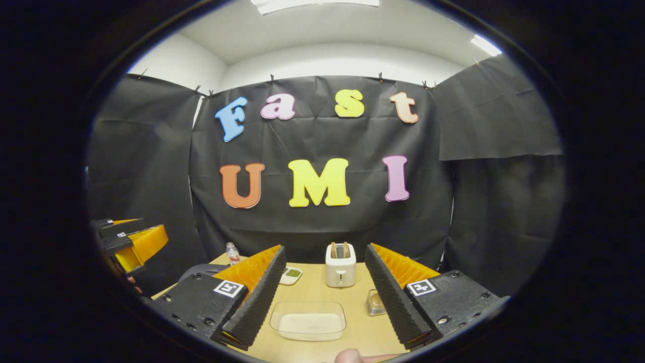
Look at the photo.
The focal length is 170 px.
the white toaster at (340, 270) depth (from camera): 55.6 centimeters
point (417, 242) depth value: 89.7 centimeters
the small bottle at (232, 253) depth (from camera): 61.8 centimeters
point (285, 300)/point (437, 239) farther from lens: Point (437, 239)
